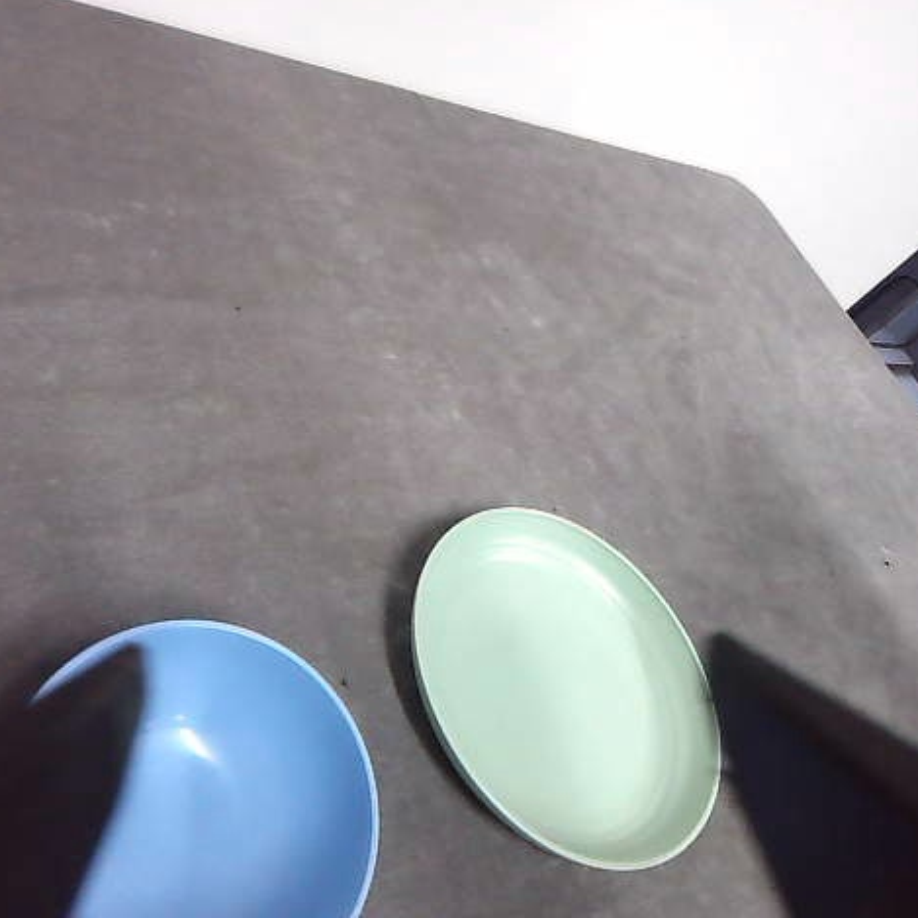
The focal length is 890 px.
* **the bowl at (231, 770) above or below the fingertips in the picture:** below
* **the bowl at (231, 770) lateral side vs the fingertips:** left
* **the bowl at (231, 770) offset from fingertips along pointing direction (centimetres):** 19.0
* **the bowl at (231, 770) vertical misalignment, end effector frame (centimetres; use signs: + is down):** 17.9
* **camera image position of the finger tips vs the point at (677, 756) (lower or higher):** higher
